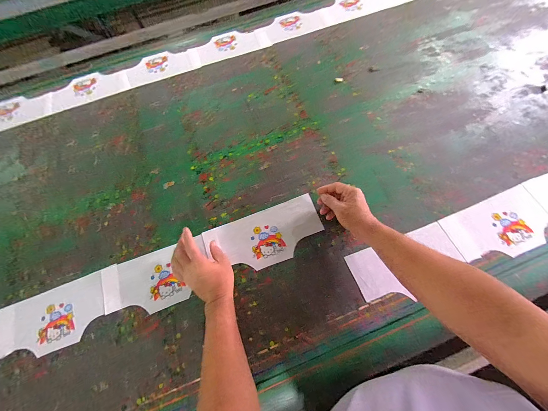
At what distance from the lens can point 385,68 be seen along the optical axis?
0.738 metres

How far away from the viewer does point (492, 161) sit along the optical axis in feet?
1.995

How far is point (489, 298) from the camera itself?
1.085 feet

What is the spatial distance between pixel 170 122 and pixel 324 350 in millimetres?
725

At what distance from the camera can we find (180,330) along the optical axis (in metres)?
0.498

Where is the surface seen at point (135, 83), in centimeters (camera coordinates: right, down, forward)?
(-45.2, -39.8, 76.2)

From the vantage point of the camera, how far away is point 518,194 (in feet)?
1.877

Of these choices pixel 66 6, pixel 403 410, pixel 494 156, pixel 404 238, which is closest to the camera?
pixel 403 410

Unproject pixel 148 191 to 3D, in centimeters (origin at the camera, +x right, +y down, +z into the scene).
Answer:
(-34.0, -3.8, 63.3)

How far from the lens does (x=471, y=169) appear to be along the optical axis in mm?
606

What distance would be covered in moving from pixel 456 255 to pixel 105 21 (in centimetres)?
176.5

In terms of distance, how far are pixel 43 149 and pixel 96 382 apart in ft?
2.142

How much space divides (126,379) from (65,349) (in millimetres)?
155

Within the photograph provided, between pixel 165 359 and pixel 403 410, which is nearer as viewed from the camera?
pixel 403 410

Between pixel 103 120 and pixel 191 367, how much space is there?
734 millimetres

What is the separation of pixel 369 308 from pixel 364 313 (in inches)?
0.63

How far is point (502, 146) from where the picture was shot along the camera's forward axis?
0.624 metres

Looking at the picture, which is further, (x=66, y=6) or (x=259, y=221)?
(x=66, y=6)

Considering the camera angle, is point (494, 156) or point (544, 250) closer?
point (544, 250)

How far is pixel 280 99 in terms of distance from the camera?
72.5 centimetres

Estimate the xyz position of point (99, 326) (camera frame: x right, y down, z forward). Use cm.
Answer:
(-38.3, 26.6, 51.3)

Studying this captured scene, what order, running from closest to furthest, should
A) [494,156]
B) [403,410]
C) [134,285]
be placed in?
[403,410]
[134,285]
[494,156]

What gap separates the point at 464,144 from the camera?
24.87 inches
